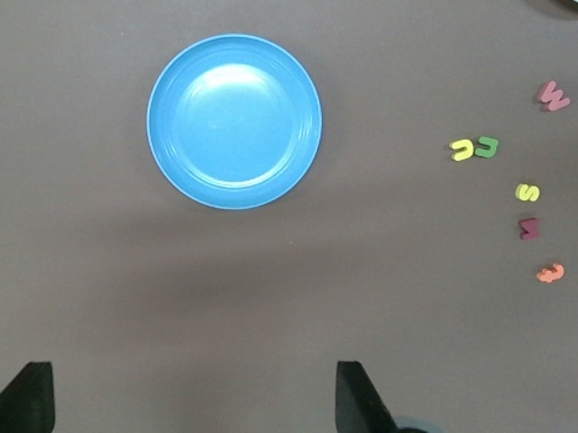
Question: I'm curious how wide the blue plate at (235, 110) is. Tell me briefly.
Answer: Close to 19.6 cm.

